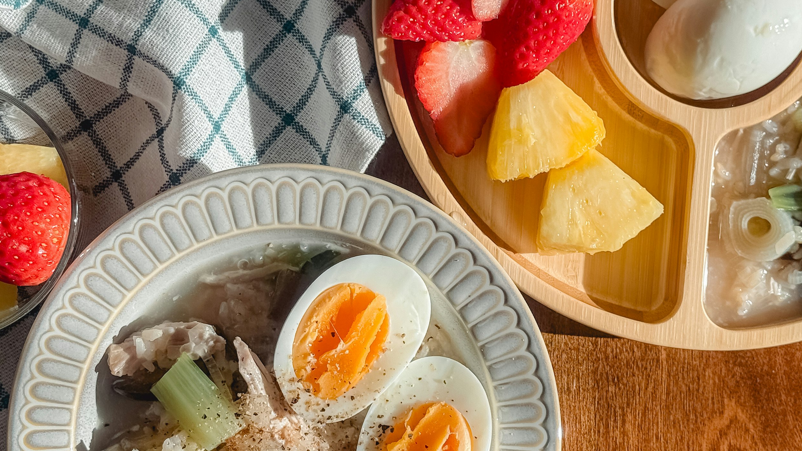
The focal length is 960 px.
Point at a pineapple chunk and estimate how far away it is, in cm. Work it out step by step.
Location: (593, 208)
Endpoints: (541, 220), (651, 194)
Span in pixels = sqrt((651 - 541)^2 + (220 - 194)^2) = 113 px
Real span ≈ 3.7 cm
Depth = focal length * real span / span in pixels = 960 * 3.7 / 113 = 31.4 cm
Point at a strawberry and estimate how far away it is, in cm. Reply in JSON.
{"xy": [5, 225], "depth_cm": 28.6}
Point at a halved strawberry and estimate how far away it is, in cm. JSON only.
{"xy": [541, 18], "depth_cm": 30.6}
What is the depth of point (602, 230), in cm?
31.7
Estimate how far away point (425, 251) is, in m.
0.30
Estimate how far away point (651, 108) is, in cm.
32.4
